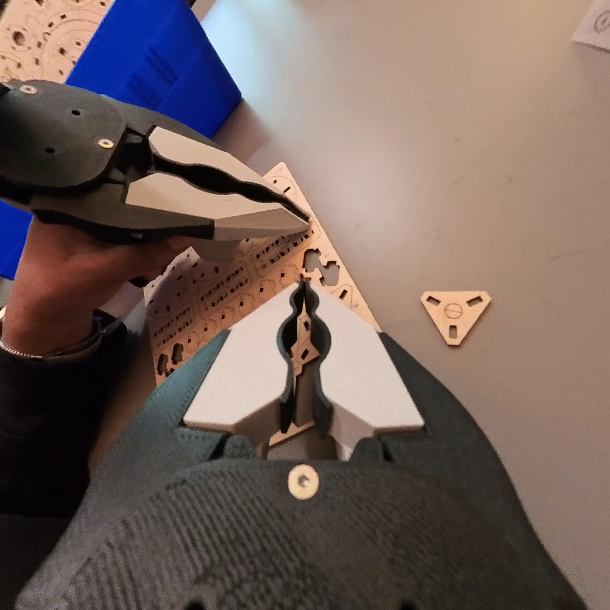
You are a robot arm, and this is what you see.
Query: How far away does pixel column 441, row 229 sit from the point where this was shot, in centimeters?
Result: Around 13.9 centimetres.
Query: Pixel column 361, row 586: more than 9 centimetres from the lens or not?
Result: No.
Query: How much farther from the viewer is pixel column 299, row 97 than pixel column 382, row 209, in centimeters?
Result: Around 6.0 centimetres.
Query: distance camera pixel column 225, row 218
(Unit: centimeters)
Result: Around 13.9 centimetres.
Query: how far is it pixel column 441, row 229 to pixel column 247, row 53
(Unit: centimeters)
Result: Around 29.5 centimetres.
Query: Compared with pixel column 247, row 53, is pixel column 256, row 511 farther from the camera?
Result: No.
